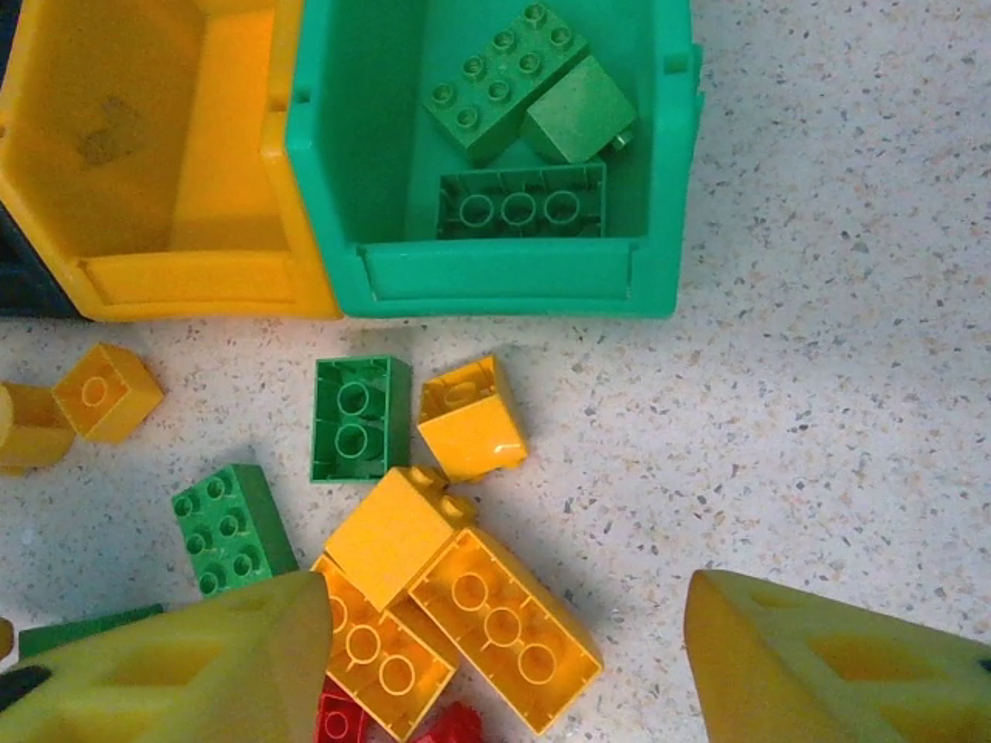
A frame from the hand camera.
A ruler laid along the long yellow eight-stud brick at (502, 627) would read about 63 mm.
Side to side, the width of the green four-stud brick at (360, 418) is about 36 mm.
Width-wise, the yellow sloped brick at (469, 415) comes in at 32 mm.
